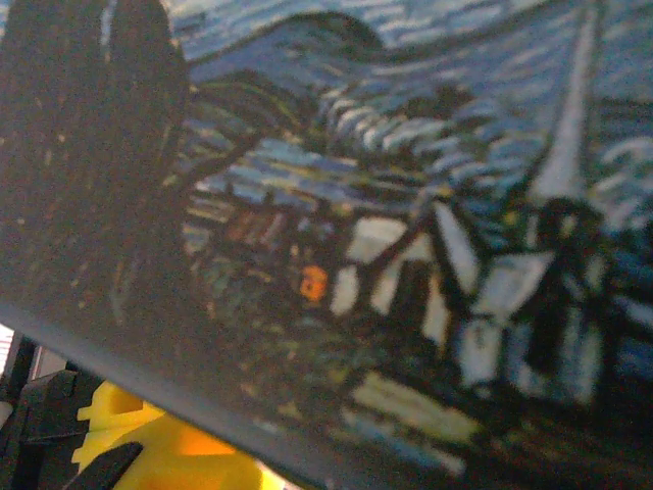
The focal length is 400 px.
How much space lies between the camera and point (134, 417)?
4.45 inches

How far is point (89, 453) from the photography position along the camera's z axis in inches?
4.30

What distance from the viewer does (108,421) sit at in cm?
11.3

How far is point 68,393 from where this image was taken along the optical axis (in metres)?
0.119

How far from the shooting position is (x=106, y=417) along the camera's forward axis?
114mm

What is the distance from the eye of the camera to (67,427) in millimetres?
113
